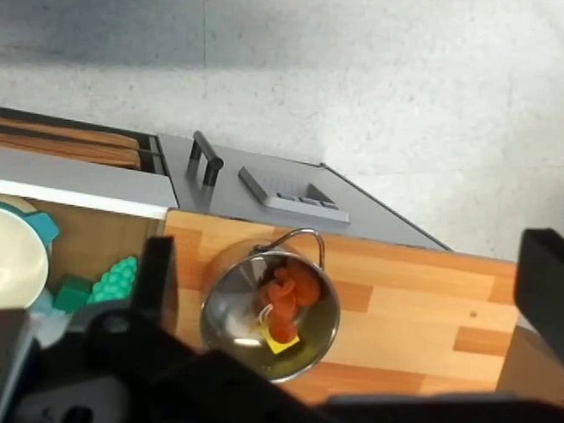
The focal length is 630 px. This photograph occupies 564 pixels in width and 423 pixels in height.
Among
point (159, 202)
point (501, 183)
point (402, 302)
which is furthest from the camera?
point (501, 183)

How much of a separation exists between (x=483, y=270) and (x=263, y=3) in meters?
0.661

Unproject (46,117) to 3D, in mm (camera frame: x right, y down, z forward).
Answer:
(-399, -159, 1043)

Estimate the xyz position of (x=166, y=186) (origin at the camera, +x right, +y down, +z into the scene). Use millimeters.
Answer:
(-128, -28, 691)

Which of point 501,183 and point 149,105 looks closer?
point 149,105

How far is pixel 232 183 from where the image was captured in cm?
81.8

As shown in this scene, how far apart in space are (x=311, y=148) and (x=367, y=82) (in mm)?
162

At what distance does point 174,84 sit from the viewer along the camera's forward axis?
1122mm

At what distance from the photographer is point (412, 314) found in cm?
67.9

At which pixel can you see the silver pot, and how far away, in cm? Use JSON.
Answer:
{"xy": [226, 316], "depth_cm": 63.3}

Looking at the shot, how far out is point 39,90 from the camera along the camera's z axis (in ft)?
3.526

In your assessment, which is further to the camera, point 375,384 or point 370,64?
point 370,64

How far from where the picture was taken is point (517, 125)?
1.277 meters

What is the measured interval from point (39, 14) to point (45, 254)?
23.75 inches

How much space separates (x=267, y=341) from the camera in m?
0.631

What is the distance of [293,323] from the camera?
62.1 centimetres

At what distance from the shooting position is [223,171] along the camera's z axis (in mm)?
897

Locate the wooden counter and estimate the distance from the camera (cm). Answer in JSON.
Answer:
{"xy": [415, 311], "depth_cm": 67.8}

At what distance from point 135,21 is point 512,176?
0.803m
